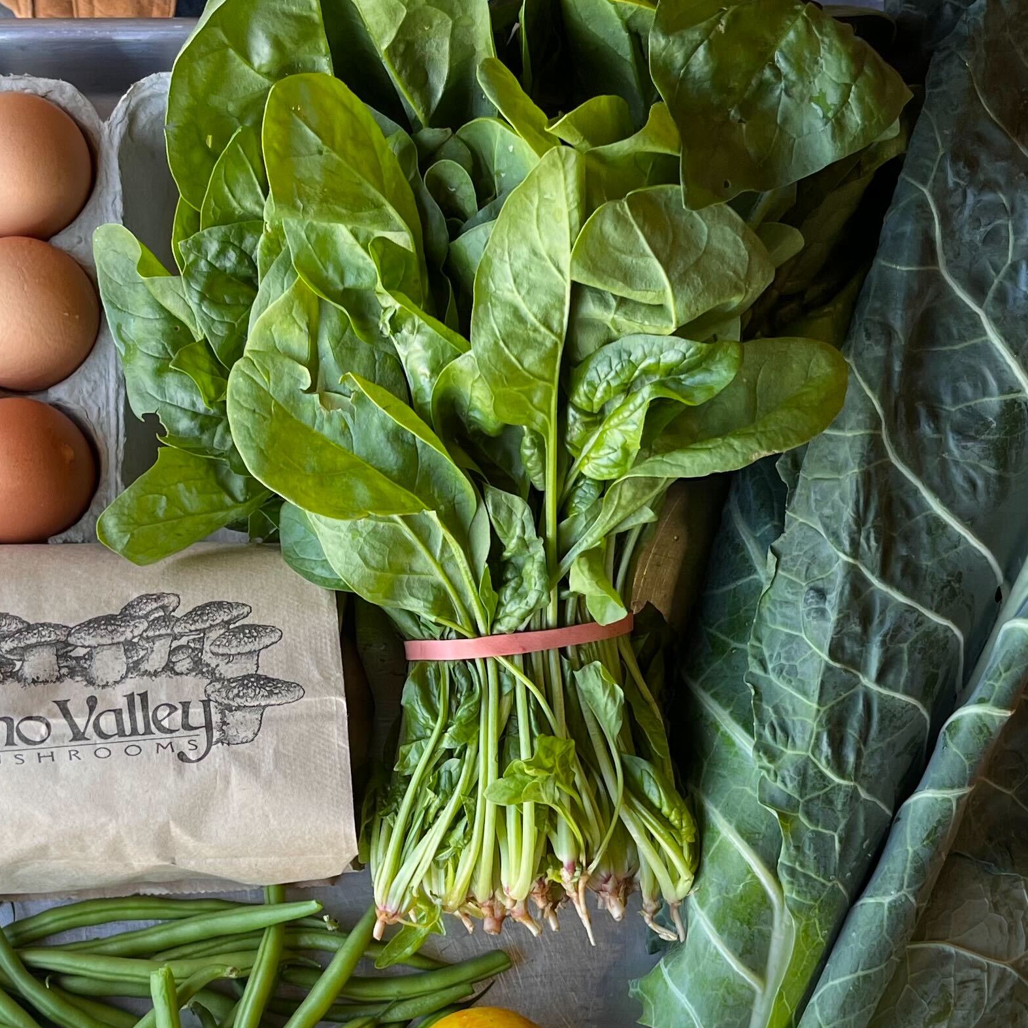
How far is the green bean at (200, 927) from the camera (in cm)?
54.0
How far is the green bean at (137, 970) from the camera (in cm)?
54.2
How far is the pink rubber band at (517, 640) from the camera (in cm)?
47.0
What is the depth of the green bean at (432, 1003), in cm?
53.8
